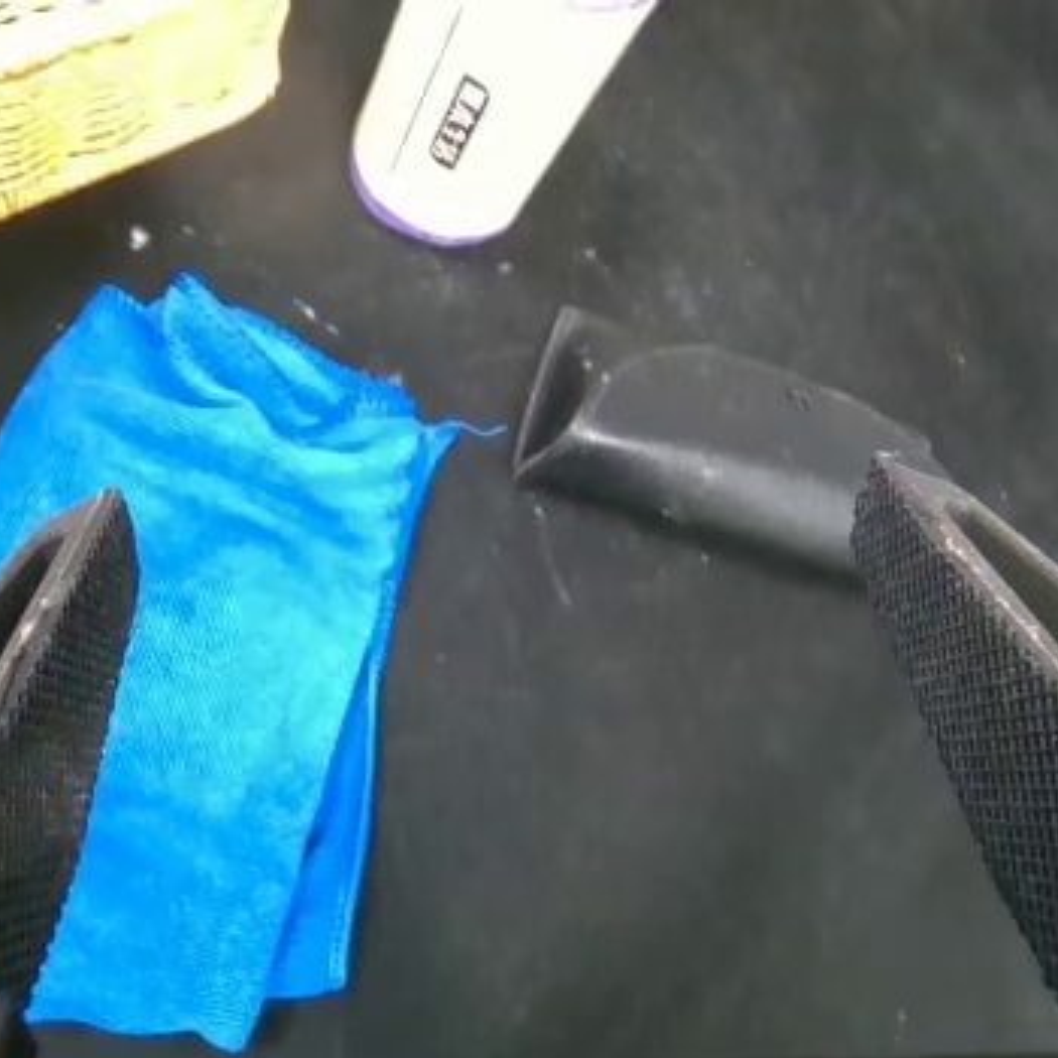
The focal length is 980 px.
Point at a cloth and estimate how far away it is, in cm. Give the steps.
Location: (194, 666)
Opposite edges: (73, 1020), (222, 304)
Size in the image = √((222 − 73)² + (1020 − 304)²) = 731 px
True size ≈ 18.6 cm
Depth = focal length × true size / size in the image = 980 × 18.6 / 731 = 24.9 cm
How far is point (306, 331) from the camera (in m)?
0.312
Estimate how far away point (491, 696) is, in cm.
29.5
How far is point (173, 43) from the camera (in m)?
0.272
